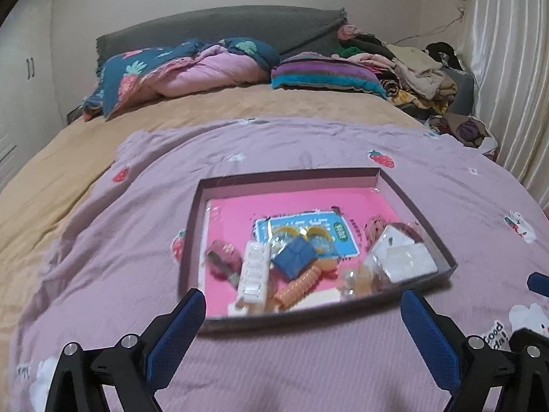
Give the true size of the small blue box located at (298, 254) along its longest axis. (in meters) Roughly 0.043 meters.
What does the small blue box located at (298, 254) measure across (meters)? Around 0.030 meters, I'd say.
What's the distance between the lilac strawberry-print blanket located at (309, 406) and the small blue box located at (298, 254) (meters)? Looks like 0.152 meters.
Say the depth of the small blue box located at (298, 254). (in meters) 0.250 meters or so.
